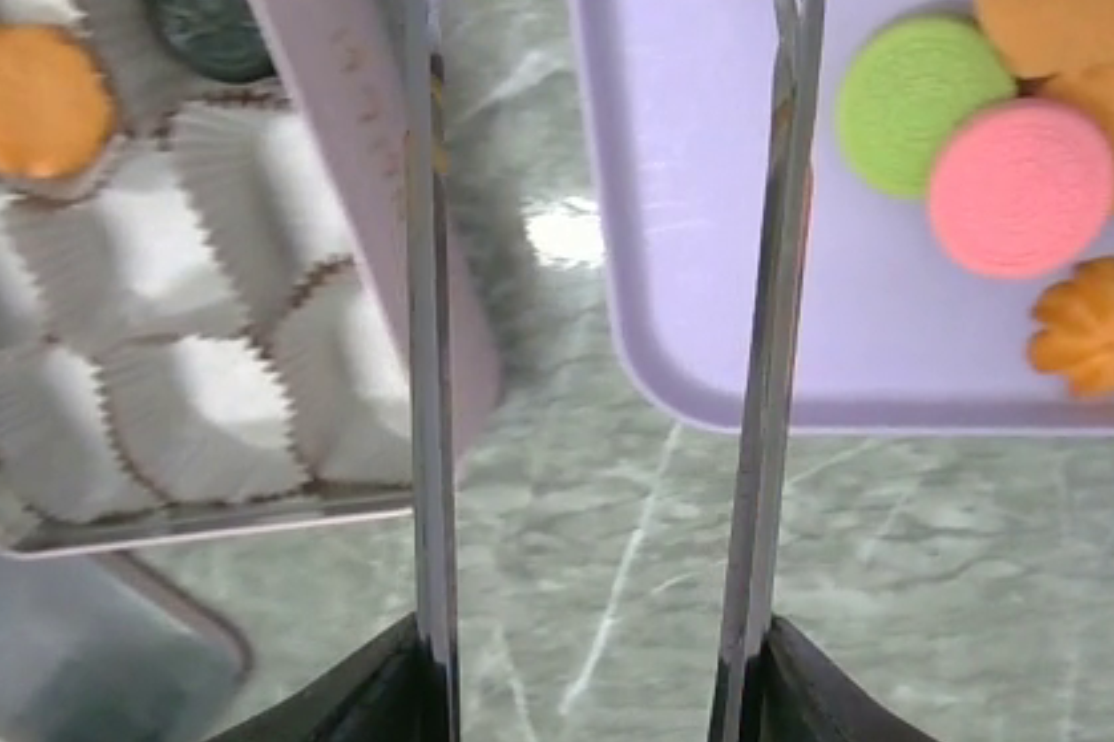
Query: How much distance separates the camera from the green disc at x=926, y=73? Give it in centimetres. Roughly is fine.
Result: 25 centimetres.
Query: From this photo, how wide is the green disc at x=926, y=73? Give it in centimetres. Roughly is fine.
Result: 3 centimetres.
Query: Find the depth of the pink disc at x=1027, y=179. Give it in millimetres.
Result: 254 millimetres.
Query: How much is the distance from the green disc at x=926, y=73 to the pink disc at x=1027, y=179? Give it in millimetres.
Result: 36 millimetres.
